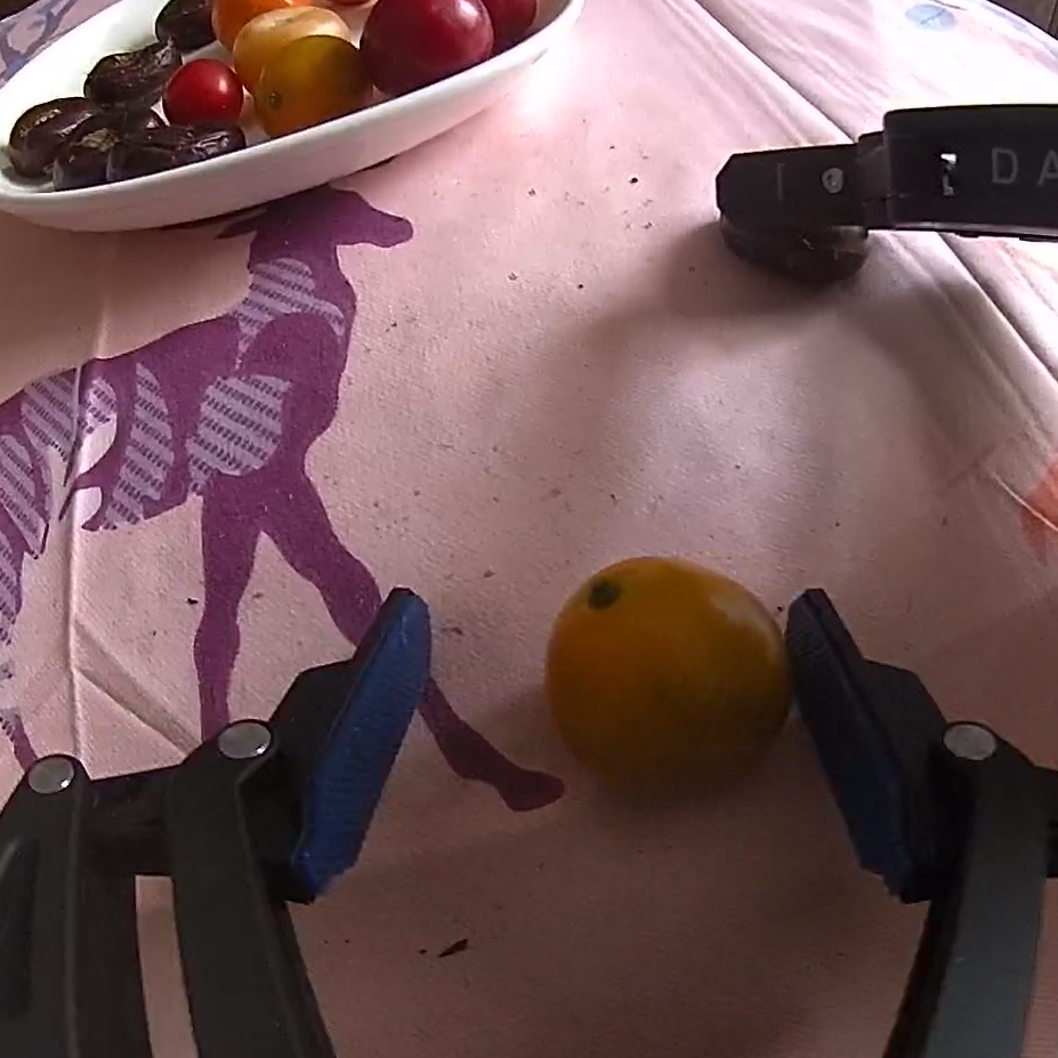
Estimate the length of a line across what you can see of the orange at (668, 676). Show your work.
Real size ≈ 3.7 cm
Edges: (544, 676), (789, 676)
Size in the image = 789 - 544 = 245 px
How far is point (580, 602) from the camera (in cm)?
10.5
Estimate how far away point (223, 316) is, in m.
0.165
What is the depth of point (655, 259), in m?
0.183
